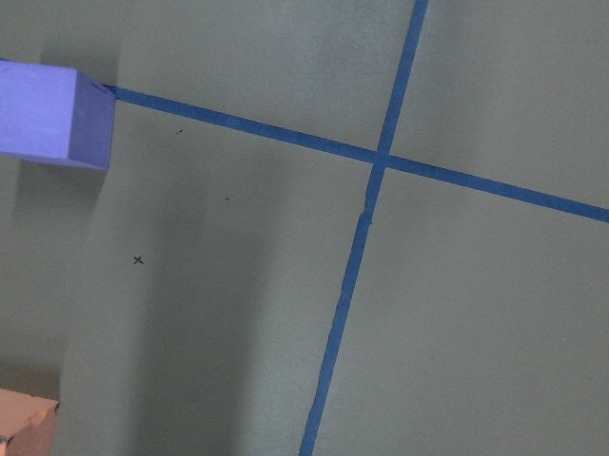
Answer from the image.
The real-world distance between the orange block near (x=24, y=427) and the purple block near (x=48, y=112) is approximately 218 millimeters.
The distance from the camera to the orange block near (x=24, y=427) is 305 millimeters.
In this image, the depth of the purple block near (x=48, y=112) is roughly 285 millimeters.
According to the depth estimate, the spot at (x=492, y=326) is 351 millimeters from the camera.
